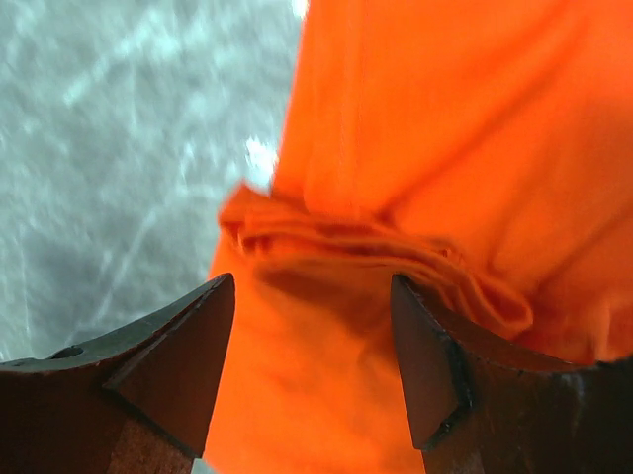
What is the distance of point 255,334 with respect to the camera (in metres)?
0.17

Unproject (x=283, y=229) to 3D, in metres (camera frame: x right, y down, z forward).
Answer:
(-0.015, -0.002, 0.140)

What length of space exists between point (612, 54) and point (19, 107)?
28.3cm

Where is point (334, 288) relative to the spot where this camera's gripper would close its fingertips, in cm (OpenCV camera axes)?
(0.9, 0.2, -0.2)

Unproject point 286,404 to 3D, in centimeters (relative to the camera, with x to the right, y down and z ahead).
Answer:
(-1.7, 7.5, 17.1)

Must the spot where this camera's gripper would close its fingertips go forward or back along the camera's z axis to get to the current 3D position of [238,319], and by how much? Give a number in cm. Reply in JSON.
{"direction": "forward", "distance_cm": 2.1}

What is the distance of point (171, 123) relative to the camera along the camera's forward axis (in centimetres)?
18.2

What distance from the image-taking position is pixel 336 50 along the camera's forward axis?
128mm

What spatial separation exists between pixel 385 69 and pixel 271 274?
0.08m

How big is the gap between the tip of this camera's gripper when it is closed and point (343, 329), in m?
0.02

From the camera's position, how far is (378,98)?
12.6cm

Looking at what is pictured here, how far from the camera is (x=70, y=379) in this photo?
5.5 cm

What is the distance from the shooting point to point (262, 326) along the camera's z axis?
16.7cm

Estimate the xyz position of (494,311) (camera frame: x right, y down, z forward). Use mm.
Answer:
(54, 25, 124)

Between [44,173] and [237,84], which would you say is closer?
[237,84]

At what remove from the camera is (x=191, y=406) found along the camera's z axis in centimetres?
10.2

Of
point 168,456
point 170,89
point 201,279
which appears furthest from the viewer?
point 201,279

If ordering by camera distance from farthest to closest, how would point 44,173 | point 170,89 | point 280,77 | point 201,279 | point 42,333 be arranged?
point 42,333
point 44,173
point 201,279
point 170,89
point 280,77

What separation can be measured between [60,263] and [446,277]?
0.809 feet

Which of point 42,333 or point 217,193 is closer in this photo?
point 217,193

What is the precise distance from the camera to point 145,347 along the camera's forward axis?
8.0 centimetres

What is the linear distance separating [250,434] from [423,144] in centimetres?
15.0

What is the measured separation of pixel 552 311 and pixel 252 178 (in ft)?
0.41

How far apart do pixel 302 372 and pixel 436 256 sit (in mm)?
81

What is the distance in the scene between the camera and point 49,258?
10.06 inches

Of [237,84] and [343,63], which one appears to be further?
[237,84]

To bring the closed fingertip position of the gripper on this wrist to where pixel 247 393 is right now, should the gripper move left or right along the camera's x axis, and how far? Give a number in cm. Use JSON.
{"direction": "left", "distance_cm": 3.0}
